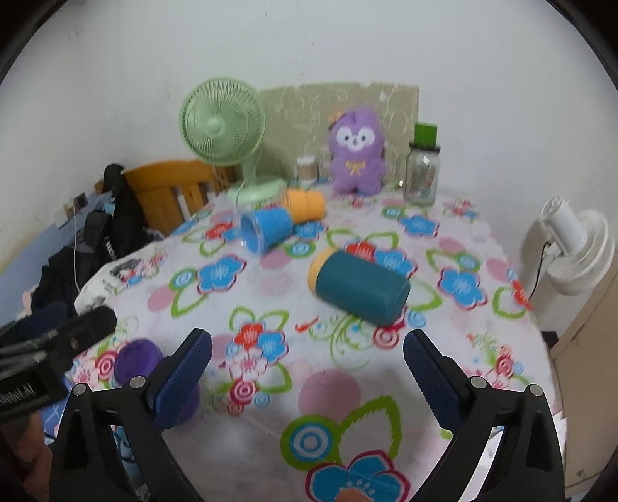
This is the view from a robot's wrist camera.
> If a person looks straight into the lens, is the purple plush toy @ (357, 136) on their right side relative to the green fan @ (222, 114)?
No.
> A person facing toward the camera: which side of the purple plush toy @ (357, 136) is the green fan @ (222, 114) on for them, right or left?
Right.
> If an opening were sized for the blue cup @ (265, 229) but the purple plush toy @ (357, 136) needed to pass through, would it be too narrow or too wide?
Too narrow.
